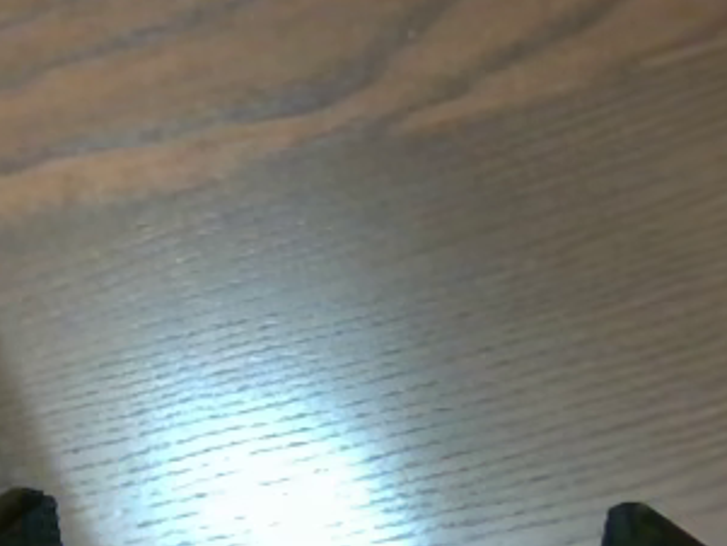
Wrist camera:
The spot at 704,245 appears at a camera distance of 24.8 centimetres.
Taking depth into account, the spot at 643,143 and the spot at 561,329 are 6.3 centimetres apart.
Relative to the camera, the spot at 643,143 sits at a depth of 24.1 centimetres.
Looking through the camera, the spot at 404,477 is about 26.8 centimetres away.
